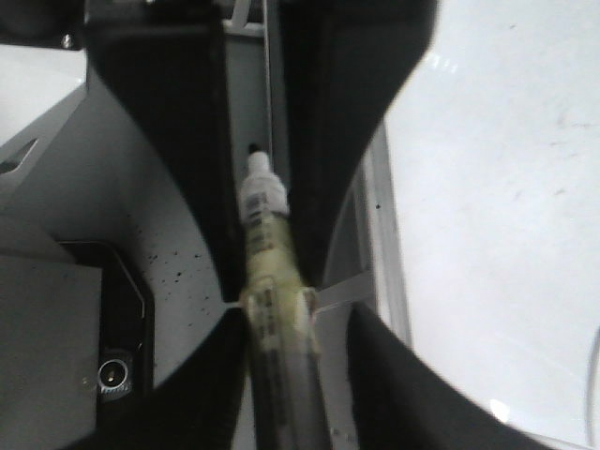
How much distance separates the camera from pixel (300, 296) (centimetres)? Leave out the unit. 10.1
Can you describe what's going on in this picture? Two dark gripper fingers are around a slim, pen-like object wrapped in something yellowish, seen close up and a little blurry. Behind it there is a glossy white surface on the right and grey surfaces with a dark recess on the left.
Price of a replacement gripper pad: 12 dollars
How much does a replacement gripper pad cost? A replacement gripper pad costs 12 dollars.
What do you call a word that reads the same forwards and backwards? A palindrome
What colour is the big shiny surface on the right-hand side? It is white.
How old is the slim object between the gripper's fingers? The photo can't tell me how old it is.
I'm trying to tell which is farther from the camera, pixel (271, 427) or the marker seen at (267, 244). marker seen at (267, 244)
